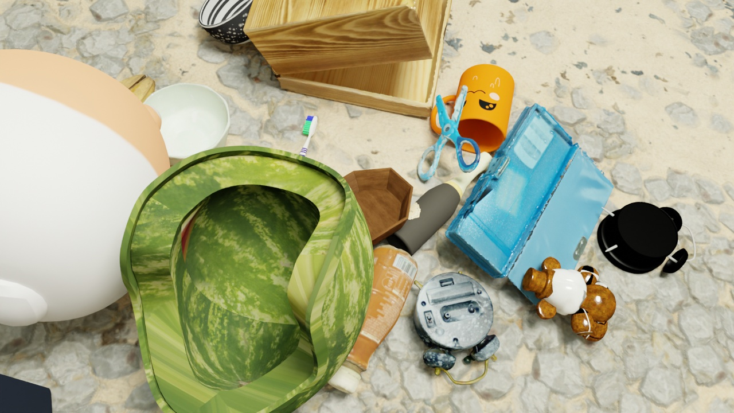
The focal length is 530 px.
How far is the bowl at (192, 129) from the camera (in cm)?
68.7
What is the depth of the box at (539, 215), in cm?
67.1
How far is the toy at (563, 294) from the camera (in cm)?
61.7
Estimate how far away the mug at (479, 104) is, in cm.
73.8
